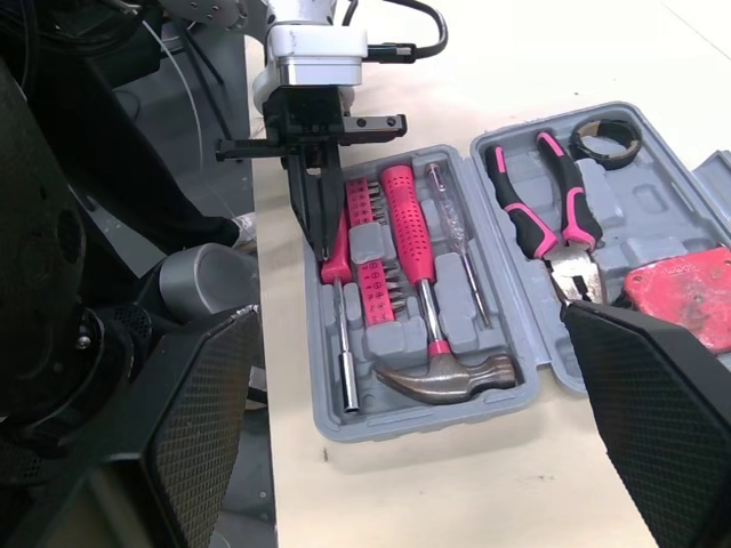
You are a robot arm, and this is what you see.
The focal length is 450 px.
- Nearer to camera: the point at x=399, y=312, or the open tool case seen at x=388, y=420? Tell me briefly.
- It looks like the open tool case seen at x=388, y=420 is nearer.
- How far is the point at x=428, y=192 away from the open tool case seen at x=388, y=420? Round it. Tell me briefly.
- About 16 centimetres apart.
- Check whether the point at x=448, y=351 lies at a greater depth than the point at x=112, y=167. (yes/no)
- No.
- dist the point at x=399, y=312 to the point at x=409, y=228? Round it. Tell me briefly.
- I get 6 centimetres.
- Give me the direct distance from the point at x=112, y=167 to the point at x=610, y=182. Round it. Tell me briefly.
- Just about 84 centimetres.
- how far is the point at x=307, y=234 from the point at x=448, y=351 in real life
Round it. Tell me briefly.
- Best guess: 11 centimetres.
